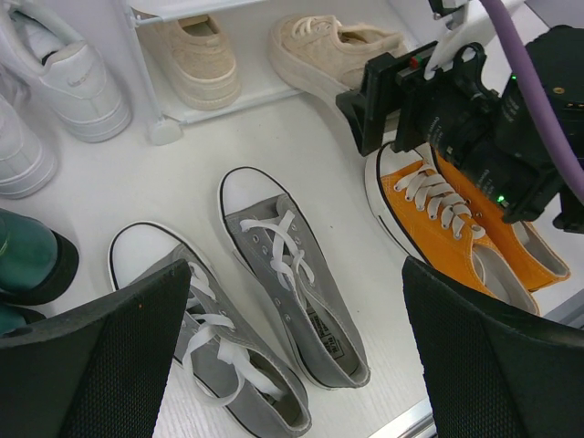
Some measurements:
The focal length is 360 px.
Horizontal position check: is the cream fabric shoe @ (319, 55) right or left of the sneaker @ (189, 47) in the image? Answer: right
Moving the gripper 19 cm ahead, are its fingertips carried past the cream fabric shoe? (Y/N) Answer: N
